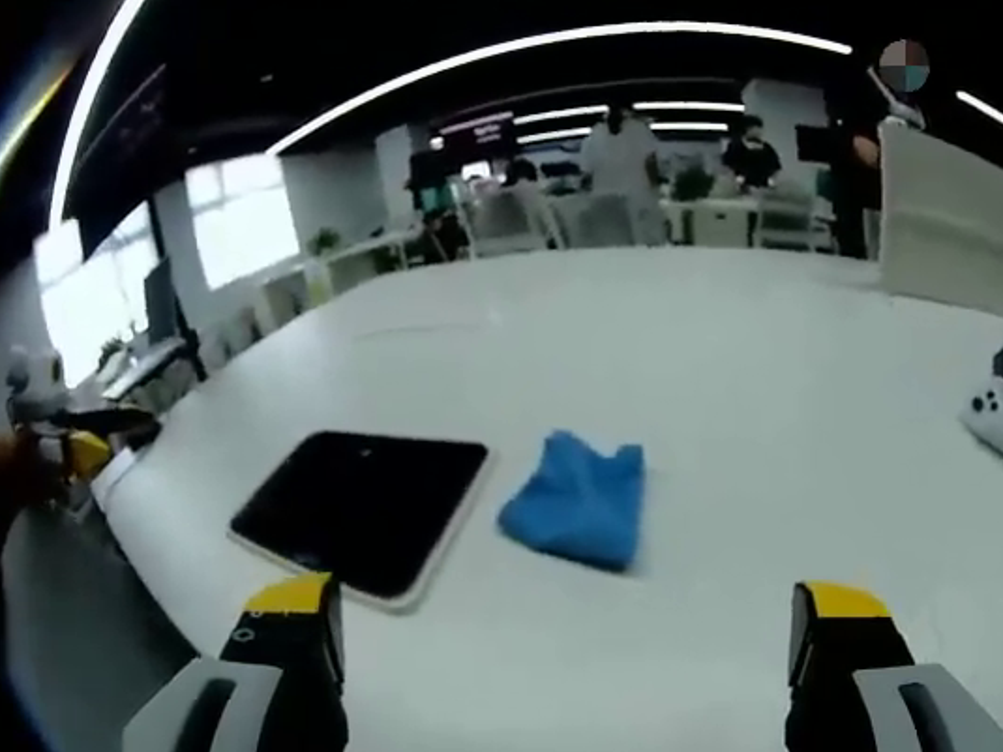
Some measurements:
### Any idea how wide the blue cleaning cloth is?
0.080 m

